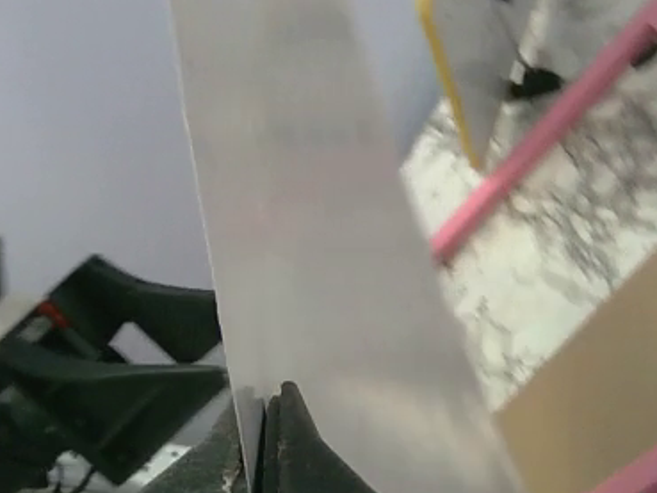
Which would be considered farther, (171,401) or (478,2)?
(478,2)

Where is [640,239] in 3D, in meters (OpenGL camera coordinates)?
(0.238, 0.005, -0.542)

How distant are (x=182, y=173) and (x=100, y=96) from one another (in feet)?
0.409

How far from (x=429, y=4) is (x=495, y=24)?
16.8cm

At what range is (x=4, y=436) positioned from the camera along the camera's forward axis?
0.402 meters

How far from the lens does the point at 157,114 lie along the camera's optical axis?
78.9cm

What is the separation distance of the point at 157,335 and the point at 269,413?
35.9 centimetres

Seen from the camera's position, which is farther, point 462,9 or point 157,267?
point 157,267

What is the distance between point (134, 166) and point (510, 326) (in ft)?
1.491

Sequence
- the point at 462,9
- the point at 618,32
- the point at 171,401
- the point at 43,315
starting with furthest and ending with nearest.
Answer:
the point at 618,32, the point at 462,9, the point at 43,315, the point at 171,401

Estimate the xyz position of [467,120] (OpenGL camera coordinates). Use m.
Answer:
(0.116, 0.105, -0.599)

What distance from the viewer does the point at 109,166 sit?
0.792 metres

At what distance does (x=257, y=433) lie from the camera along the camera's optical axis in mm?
106

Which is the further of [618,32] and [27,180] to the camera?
[27,180]

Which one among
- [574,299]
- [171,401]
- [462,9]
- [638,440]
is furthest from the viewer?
[574,299]

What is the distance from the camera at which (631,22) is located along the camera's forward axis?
61.1 cm

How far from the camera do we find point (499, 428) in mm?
580

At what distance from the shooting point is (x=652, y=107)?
583 millimetres

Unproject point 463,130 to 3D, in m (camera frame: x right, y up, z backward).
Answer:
(0.114, 0.097, -0.605)

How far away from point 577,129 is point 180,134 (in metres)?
0.427

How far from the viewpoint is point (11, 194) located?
0.766 m

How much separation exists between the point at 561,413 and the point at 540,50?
1.259 feet

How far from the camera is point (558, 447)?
1.723 ft
